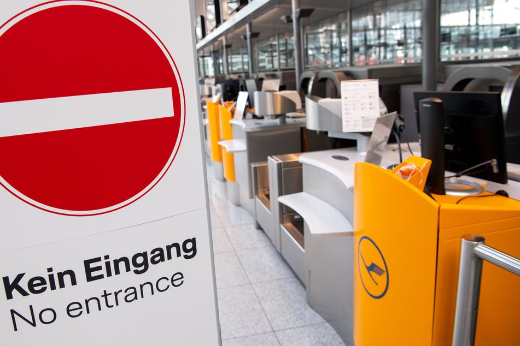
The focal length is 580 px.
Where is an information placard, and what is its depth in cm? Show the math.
Position in the image: (359, 105)
Opposite edges: (356, 131), (362, 79)
Size in the image = sqrt((362 - 356)^2 + (131 - 79)^2) = 52 px
Real size: about 30.2 cm
Distance from the camera = focal length * real size / size in the image = 580 * 30.2 / 52 = 336.8 cm
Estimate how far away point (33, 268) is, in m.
1.583
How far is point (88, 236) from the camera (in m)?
1.622
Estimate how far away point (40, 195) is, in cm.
157.0
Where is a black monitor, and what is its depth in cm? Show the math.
Position in the image: (470, 132)
Opposite edges: (445, 92), (502, 183)
Size in the image = sqrt((502 - 445)^2 + (183 - 92)^2) = 107 px
Real size: about 48.0 cm
Distance from the camera = focal length * real size / size in the image = 580 * 48.0 / 107 = 260.2 cm
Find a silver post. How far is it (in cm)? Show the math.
Position in the image: (468, 292)
Opposite edges: (462, 345), (472, 235)
Size in the image = sqrt((472 - 462)^2 + (345 - 235)^2) = 110 px
Real size: about 38.0 cm
Distance from the camera = focal length * real size / size in the image = 580 * 38.0 / 110 = 200.4 cm
